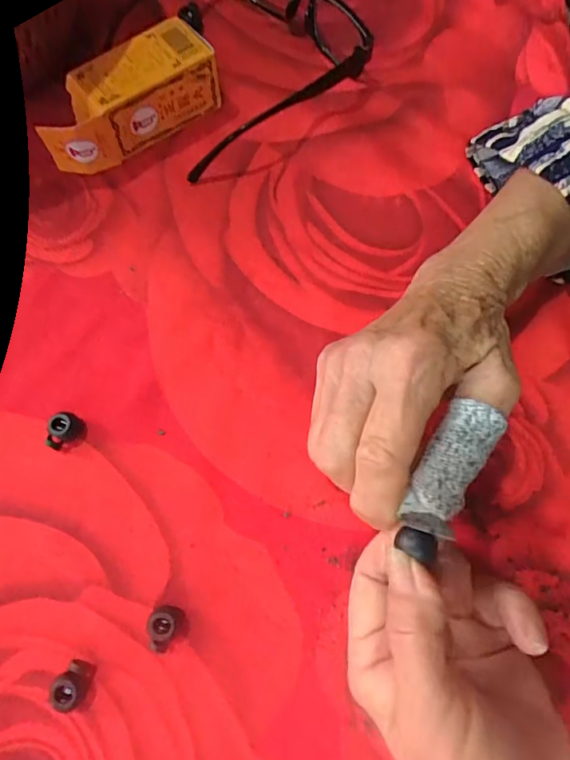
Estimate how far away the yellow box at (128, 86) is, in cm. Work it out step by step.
Edges: (45, 147), (213, 50)
Real span ≈ 11.9 cm
Span in the image = √((213 − 45)² + (147 − 50)²) = 194 px
Focal length ≈ 480 px
Distance from the camera = focal length × real span / span in the image = 480 × 11.9 / 194 = 29.4 cm
